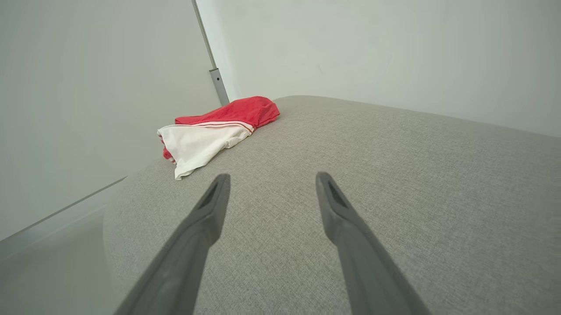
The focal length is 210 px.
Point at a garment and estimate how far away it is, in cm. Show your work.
Pixel: (209, 132)
Edge pixels: (164, 157), (263, 97)
Size in pixels = √((263 - 164)² + (157 - 97)²) = 116 px
Real size ≈ 20.6 cm
Distance from the camera = focal length × real size / size in pixels = 210 × 20.6 / 116 = 37.3 cm
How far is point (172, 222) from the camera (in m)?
0.261
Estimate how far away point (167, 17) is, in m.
0.809
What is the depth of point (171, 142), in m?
0.346
